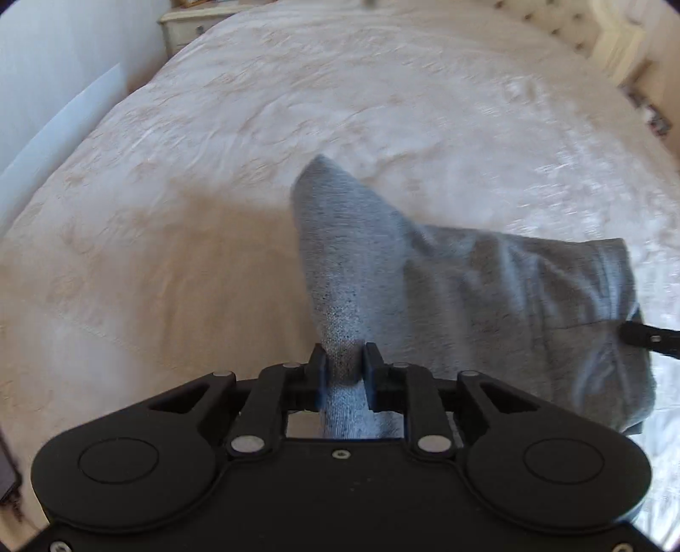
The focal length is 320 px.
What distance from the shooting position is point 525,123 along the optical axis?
50.9 cm

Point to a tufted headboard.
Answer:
(552, 21)

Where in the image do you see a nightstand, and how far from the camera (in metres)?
(186, 25), 1.032 metres

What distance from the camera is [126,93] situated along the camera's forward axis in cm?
101.7

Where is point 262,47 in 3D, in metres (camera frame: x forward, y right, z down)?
(0.543, -0.180, -0.501)

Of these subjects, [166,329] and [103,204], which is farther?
[103,204]

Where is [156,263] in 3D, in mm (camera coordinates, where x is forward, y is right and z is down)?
(272, -186, -12)

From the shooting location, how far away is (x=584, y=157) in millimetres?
495

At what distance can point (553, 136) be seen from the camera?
509 millimetres

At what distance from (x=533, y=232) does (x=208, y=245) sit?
1.245 feet

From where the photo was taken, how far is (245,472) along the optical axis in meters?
0.05

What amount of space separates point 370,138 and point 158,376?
37.3 centimetres

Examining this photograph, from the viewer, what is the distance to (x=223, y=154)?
13.95 inches

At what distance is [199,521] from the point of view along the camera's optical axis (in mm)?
37

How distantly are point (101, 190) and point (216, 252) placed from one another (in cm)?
21.0

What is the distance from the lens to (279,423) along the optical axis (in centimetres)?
6.9

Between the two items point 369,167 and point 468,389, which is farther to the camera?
point 369,167

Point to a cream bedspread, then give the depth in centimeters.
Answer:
[212,169], 33.9 centimeters

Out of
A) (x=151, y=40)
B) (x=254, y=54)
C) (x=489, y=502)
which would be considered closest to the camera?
(x=489, y=502)

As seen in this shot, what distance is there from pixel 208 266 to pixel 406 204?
0.22 m
